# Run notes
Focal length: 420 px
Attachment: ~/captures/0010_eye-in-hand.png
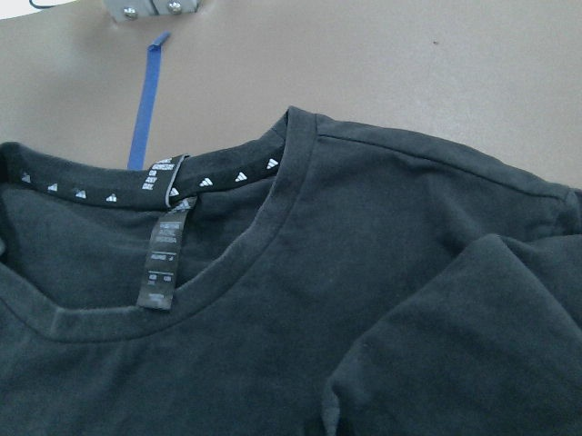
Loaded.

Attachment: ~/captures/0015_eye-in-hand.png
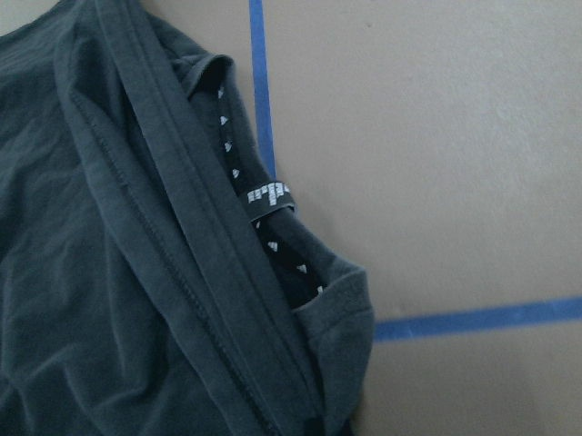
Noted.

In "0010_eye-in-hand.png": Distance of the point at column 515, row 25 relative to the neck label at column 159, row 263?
0.25 metres
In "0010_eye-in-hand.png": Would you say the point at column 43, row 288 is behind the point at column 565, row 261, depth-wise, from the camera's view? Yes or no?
yes
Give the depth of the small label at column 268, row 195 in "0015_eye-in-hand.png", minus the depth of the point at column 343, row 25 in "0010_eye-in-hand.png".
-0.06 metres
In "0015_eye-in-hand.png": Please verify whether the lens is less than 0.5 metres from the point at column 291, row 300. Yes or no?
yes
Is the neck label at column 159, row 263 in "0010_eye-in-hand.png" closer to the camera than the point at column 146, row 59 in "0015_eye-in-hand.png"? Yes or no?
yes
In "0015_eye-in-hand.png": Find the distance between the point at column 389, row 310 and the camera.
0.20 metres
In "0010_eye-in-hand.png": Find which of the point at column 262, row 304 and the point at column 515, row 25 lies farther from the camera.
the point at column 515, row 25
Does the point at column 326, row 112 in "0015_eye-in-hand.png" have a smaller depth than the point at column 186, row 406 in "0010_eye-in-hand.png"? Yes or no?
no
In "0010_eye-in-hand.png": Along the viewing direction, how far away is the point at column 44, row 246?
0.23 metres
